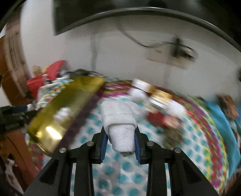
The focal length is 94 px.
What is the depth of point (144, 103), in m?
0.366
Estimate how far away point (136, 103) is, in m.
0.368
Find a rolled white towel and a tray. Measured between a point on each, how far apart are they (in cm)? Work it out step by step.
Rolled white towel: at (119, 119), depth ≈ 10.8 cm
Tray: at (84, 87), depth ≈ 46.3 cm
Gap in the image plane ≈ 20.5 cm
Depth gap = 46.3 − 10.8 = 35.5 cm
Total distance = √(gap in the image plane² + depth gap²) = √(20.5² + 35.5²) = 41.0 cm
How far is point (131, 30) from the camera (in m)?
0.324
